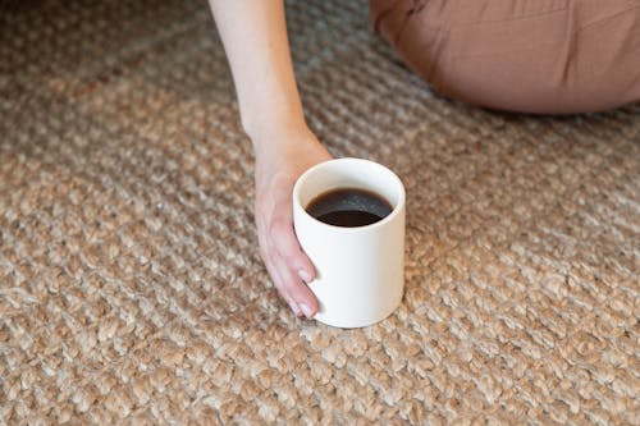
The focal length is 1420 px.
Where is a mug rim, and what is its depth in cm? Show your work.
Position in the image: (351, 228)
Endpoints: (293, 189), (405, 201)
Apparent size = sqrt((405 - 293)**2 + (201 - 189)**2) = 113 px
Real size ~ 8.1 cm
Depth = focal length * real size / apparent size = 1420 * 8.1 / 113 = 101.8 cm
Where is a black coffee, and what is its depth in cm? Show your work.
Position in the image: (348, 207)
Endpoints: (307, 207), (392, 207)
Apparent size = 392 - 307 = 85 px
Real size ~ 6.3 cm
Depth = focal length * real size / apparent size = 1420 * 6.3 / 85 = 105.2 cm
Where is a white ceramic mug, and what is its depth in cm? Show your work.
Position in the image: (356, 248)
Endpoints: (343, 159), (362, 325)
Apparent size = sqrt((362 - 343)**2 + (325 - 159)**2) = 167 px
Real size ~ 12.5 cm
Depth = focal length * real size / apparent size = 1420 * 12.5 / 167 = 106.3 cm
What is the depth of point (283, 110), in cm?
114.2
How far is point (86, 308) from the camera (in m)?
1.123
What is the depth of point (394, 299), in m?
1.101
